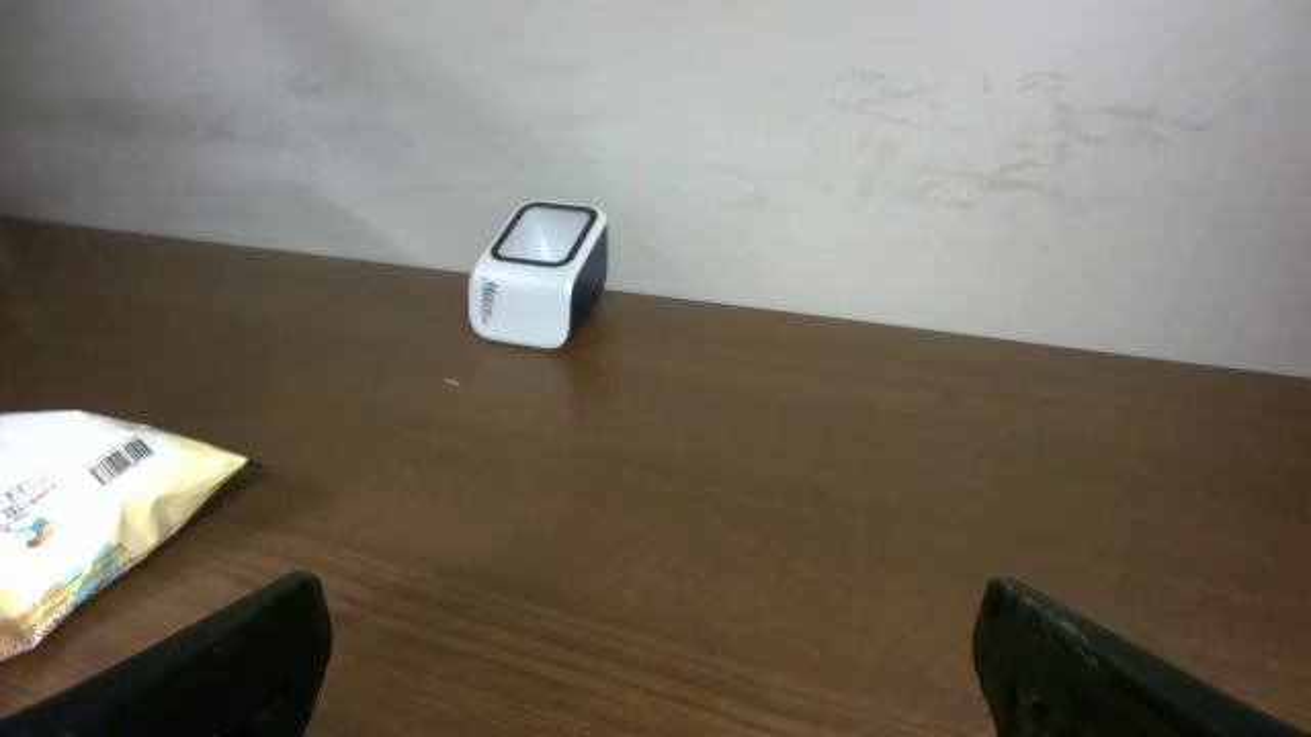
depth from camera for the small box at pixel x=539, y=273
About 20.9 inches.
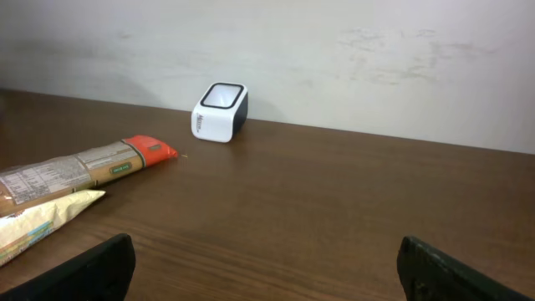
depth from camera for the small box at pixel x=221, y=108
About 21.1 inches.
